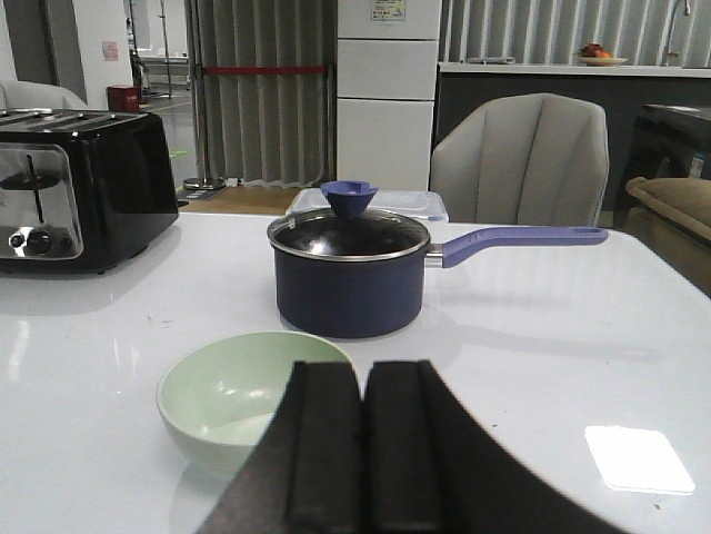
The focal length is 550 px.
The surface at (571, 181) has a depth from the camera of 135.3 centimetres.
Of the surface at (640, 32) and the surface at (18, 218), the more remote from the camera is the surface at (640, 32).
In the real scene, the surface at (571, 181) and the surface at (640, 32) are separated by 230.8 centimetres, point to point.
